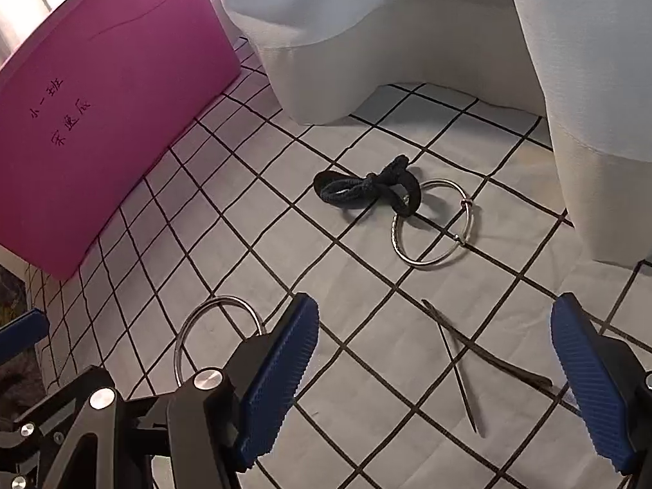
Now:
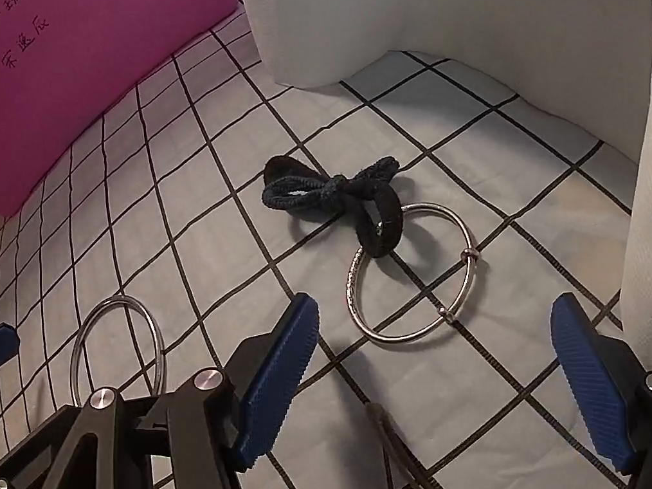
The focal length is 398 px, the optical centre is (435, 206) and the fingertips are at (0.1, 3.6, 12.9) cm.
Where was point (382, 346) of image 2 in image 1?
[424, 269]
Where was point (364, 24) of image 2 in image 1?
[360, 70]
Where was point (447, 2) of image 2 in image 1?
[415, 44]
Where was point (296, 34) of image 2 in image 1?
[312, 86]
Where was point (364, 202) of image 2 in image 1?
[392, 187]
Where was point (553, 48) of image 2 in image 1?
[493, 62]
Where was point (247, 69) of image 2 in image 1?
[271, 118]
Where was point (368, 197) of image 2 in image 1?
[393, 183]
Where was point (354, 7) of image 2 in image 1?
[352, 60]
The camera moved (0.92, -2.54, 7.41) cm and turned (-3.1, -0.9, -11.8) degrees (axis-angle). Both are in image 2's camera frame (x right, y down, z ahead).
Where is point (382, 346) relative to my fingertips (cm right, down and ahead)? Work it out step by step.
In image 1: (424, 269)
Lens distortion: small
With the camera's turn undone = (424, 269) rotated by (3.1, 0.9, 11.8) degrees = (420, 244)
Shift in y = 244 − 346 = -102 px
Pixels from centre = 244 − 206 = 38 px
Depth = (focal length × move down − pixels from centre × move ahead) / shift = (398 × (-2.54) − 38 × 7.41) / (-102) = (-1010.92 − 281.58) / (-102) = -1292.5 / (-102) = 12.7 cm
Right of the camera ≈ -1.7 cm
Down from the camera ≈ 4.6 cm
Offset = (right, down, depth) − fingertips = (-1.7, 4.6, 12.7) − (0.1, 3.6, 12.9) = (-1.8, 1.0, -0.2) cm
Would closing now pinch that exact spot? yes
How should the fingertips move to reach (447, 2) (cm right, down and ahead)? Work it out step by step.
In image 1: (415, 44)
Lens distortion: too large to triangulate
Estimated depth ≈ 17.6 cm
Right of the camera ≈ 0.6 cm
Down from the camera ≈ -9.9 cm
Offset = (right, down, depth) − fingertips = (0.6, -9.9, 17.6) − (0.1, 3.6, 12.9) = (0.5, -13.5, 4.7) cm
Would closing now pinch that exact spot? no
